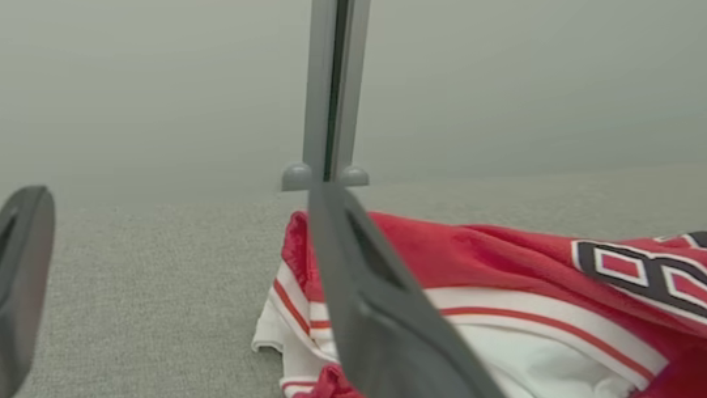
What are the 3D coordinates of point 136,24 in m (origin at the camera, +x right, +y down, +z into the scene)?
(-0.240, -0.196, 0.683)

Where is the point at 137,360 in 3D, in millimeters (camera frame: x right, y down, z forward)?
(-106, 82, 310)

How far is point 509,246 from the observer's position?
0.30 metres

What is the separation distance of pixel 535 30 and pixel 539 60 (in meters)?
0.04

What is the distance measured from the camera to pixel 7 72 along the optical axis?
2.165 feet

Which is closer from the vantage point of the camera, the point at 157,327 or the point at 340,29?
the point at 157,327

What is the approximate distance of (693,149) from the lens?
38.25 inches

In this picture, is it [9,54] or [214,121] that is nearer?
[9,54]

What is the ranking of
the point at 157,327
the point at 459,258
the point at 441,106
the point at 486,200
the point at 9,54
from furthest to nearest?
the point at 441,106 → the point at 9,54 → the point at 486,200 → the point at 157,327 → the point at 459,258

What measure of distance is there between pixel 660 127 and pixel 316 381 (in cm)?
80.3

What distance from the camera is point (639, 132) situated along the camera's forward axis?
0.94m

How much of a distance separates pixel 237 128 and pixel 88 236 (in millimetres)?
383

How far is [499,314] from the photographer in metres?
0.30

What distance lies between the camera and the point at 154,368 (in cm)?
30.7

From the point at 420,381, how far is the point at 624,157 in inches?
37.06

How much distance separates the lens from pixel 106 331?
0.33m

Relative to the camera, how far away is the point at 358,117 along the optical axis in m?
0.81

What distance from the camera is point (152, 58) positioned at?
707 millimetres

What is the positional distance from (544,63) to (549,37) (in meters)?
0.03

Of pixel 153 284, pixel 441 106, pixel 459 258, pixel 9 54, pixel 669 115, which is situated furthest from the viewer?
pixel 669 115

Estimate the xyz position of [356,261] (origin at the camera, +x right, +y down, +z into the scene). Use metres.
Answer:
(0.000, 0.009, 0.092)

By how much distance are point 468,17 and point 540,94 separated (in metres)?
0.15

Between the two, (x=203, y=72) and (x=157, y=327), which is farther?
(x=203, y=72)
